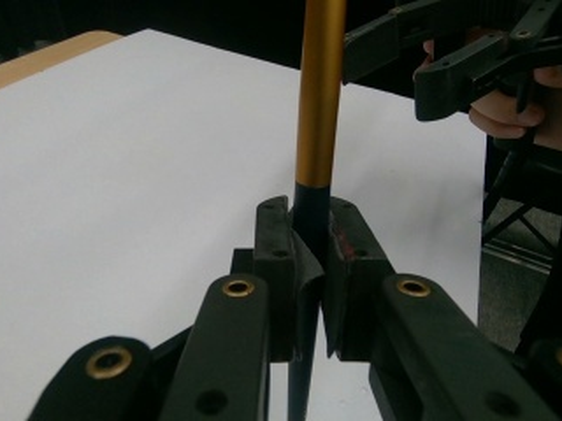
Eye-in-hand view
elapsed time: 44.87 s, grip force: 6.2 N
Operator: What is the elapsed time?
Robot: 44.87 s
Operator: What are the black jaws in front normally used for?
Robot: They are normally used for gripping and holding objects.
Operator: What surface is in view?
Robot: There is a flat table-like surface covered in plain white.
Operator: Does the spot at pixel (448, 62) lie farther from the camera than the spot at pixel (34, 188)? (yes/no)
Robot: no
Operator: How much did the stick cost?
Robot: The photo can't tell its price.
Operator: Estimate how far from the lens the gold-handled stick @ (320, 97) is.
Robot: 6.8 cm
